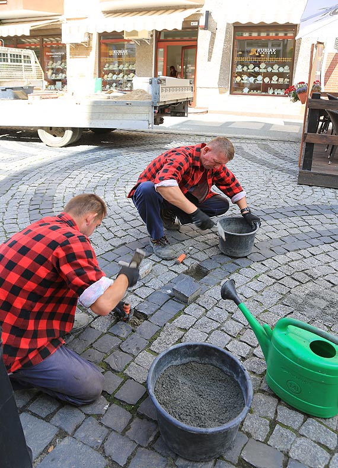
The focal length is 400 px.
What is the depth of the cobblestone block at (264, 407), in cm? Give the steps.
Endpoints: (252, 402), (275, 409)
True span ≈ 14.3 cm
Apparent span = √((275 - 252)² + (409 - 402)²) = 24 px
Depth = focal length × true span / apparent span = 400 × 14.3 / 24 = 238.3 cm
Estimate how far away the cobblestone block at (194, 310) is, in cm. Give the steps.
Endpoints: (186, 307), (203, 314)
True span ≈ 14.6 cm
Apparent span = √((203 - 186)² + (314 - 307)²) = 18 px
Depth = focal length × true span / apparent span = 400 × 14.6 / 18 = 324.4 cm
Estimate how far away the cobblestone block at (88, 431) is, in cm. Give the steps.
Endpoints: (81, 425), (102, 442)
True span ≈ 14.8 cm
Apparent span = √((102 - 81)² + (442 - 425)²) = 27 px
Depth = focal length × true span / apparent span = 400 × 14.8 / 27 = 219.3 cm
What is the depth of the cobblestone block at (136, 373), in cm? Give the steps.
Endpoints: (125, 370), (145, 381)
True span ≈ 15.1 cm
Apparent span = √((145 - 125)² + (381 - 370)²) = 23 px
Depth = focal length × true span / apparent span = 400 × 15.1 / 23 = 262.6 cm
